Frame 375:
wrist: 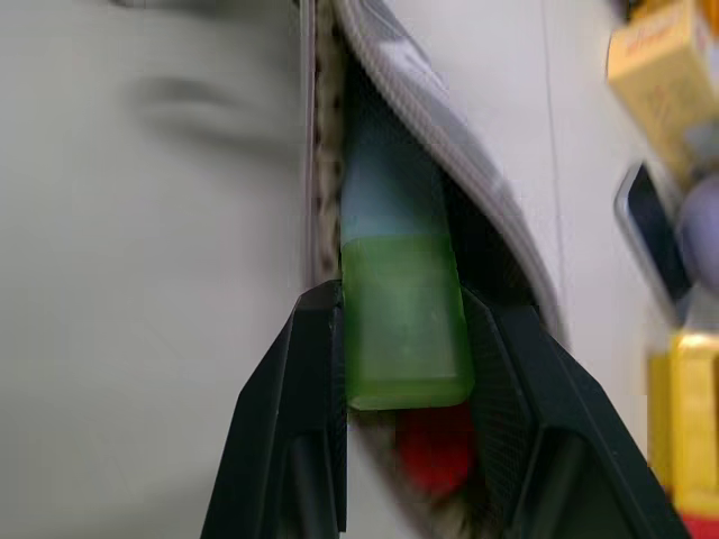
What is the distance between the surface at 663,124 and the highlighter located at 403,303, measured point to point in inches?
about 17.3 inches
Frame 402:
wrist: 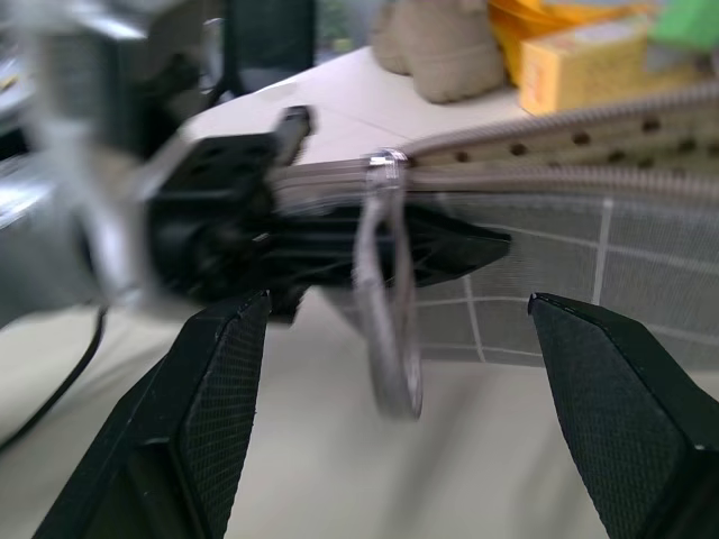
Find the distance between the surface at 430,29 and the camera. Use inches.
about 17.7 inches
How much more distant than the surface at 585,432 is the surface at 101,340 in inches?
about 7.3 inches
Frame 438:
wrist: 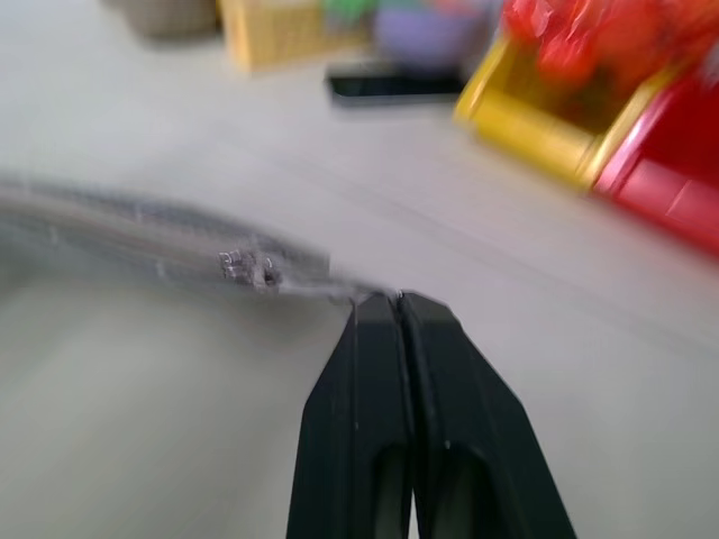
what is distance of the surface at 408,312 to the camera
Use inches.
about 3.1 inches
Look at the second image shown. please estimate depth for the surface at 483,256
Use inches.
about 5.3 inches
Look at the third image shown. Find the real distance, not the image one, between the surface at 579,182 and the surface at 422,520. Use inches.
about 12.5 inches
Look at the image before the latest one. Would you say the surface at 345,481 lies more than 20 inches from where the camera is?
nope
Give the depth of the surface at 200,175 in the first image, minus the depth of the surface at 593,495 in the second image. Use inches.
2.9 inches
